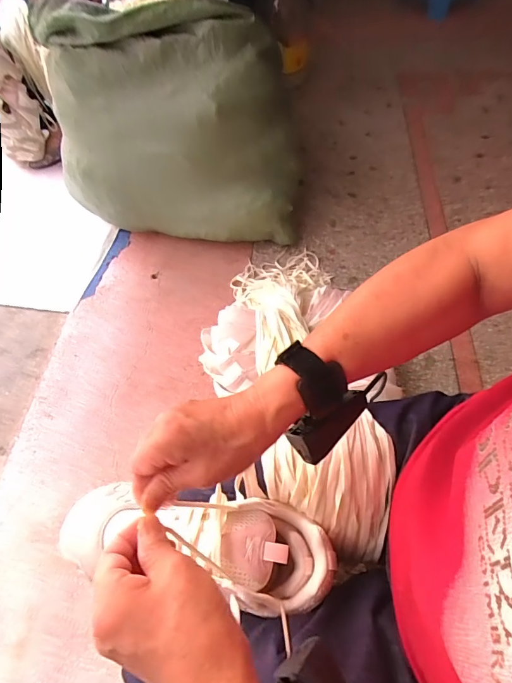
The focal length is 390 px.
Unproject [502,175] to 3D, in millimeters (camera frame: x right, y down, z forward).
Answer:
(842, -567, 1305)

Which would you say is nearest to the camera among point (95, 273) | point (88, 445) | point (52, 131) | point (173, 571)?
point (173, 571)

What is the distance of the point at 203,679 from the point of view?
194 millimetres

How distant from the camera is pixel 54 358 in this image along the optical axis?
1044mm

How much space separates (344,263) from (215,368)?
0.54 metres

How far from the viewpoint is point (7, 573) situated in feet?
2.58

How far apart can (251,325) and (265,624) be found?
0.54m

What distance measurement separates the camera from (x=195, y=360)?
1.00 meters

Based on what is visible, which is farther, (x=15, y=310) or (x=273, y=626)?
(x=15, y=310)

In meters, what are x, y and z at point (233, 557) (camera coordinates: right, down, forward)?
(-0.021, 0.203, 0.372)

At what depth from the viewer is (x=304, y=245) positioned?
119.0 centimetres

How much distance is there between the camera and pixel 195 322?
3.473ft

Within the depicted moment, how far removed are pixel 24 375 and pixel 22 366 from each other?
30 mm

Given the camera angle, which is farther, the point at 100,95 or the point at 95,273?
the point at 95,273

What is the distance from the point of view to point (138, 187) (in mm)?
1034

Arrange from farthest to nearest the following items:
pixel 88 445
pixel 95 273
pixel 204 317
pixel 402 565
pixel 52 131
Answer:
pixel 52 131
pixel 95 273
pixel 204 317
pixel 88 445
pixel 402 565

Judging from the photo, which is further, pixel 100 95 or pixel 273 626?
pixel 100 95

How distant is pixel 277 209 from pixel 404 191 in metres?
0.51

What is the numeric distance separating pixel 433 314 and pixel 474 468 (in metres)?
0.11

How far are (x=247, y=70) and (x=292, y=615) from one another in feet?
3.20

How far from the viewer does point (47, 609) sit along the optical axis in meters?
0.76

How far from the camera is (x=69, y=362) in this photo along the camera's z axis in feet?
3.38

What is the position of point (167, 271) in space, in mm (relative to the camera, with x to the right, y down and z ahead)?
(-267, -213, 1166)
